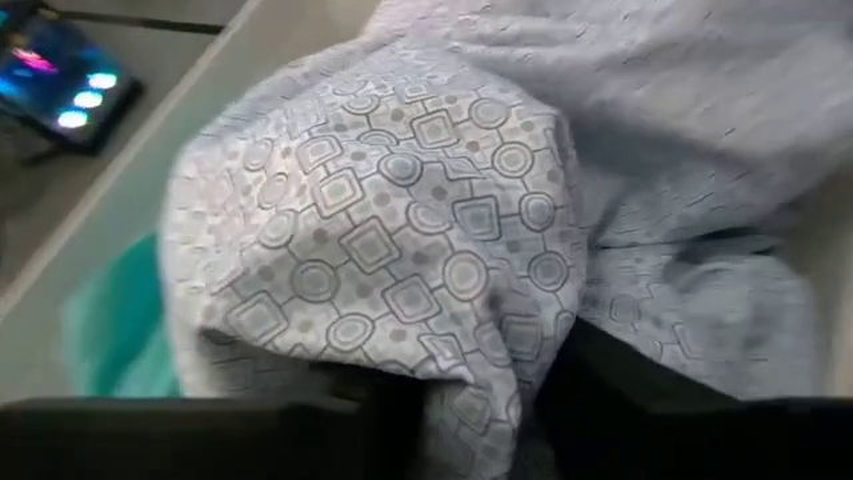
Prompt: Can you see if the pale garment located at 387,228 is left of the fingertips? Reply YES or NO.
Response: YES.

